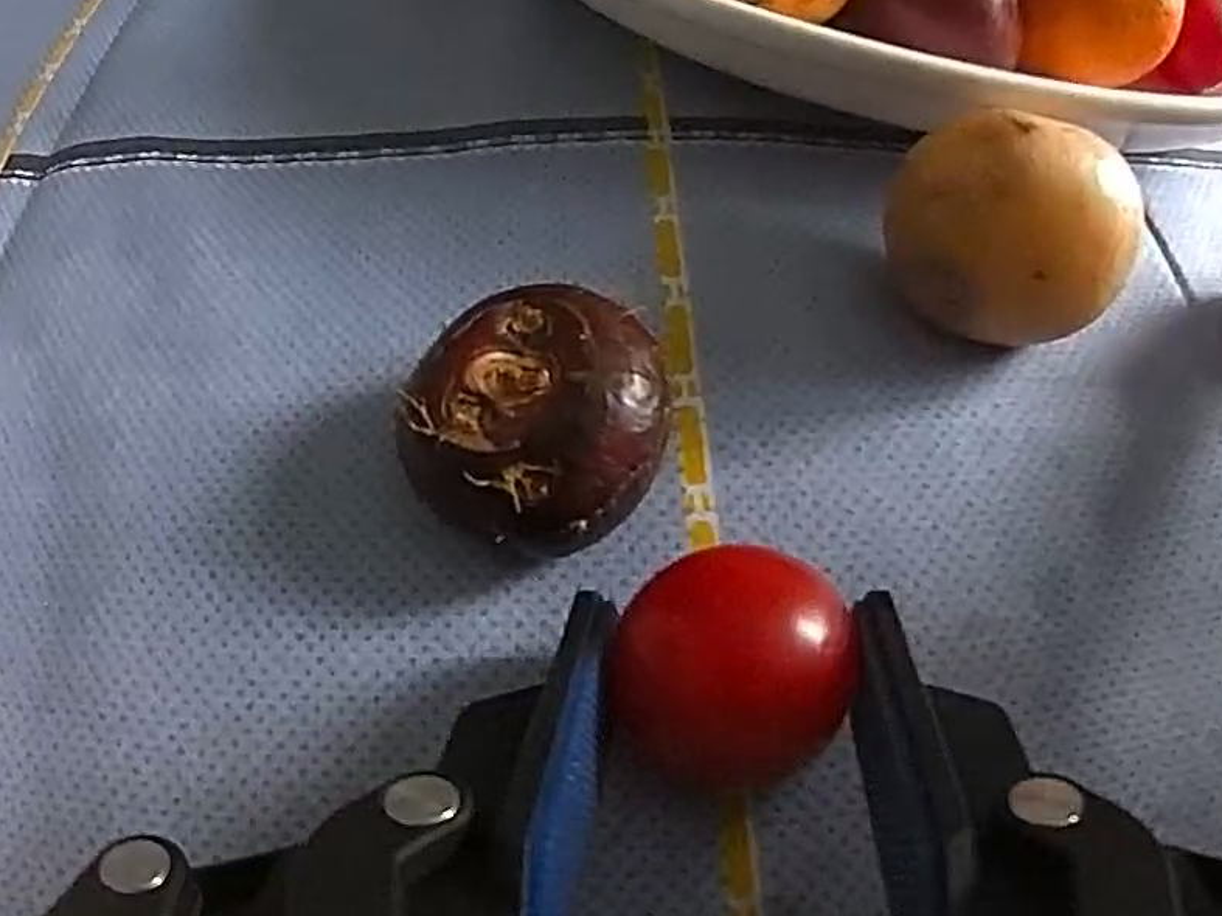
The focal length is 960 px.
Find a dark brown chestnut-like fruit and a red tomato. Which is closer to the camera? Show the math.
Dark brown chestnut-like fruit: at (536, 418), depth ≈ 12.6 cm
Red tomato: at (730, 663), depth ≈ 10.5 cm
Depths: 10.5 < 12.6
Closer: red tomato
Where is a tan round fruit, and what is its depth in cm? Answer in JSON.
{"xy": [1013, 229], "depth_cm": 14.4}
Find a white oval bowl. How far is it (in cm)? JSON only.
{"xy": [746, 50], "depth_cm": 17.1}
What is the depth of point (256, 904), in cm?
6.7
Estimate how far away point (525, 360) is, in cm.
13.0
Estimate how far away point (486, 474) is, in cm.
12.3
